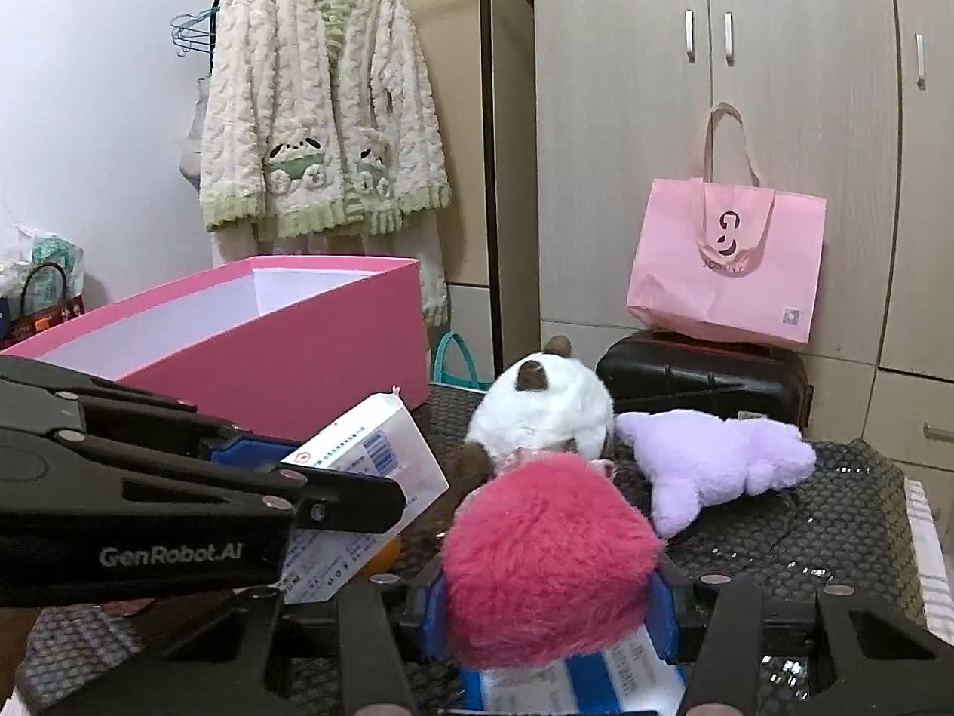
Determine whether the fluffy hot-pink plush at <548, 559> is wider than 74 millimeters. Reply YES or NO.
NO
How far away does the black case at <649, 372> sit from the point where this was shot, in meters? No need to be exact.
0.90 meters
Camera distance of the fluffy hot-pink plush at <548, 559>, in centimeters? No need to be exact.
12 centimeters
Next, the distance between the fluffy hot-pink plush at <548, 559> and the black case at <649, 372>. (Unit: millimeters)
813 millimeters
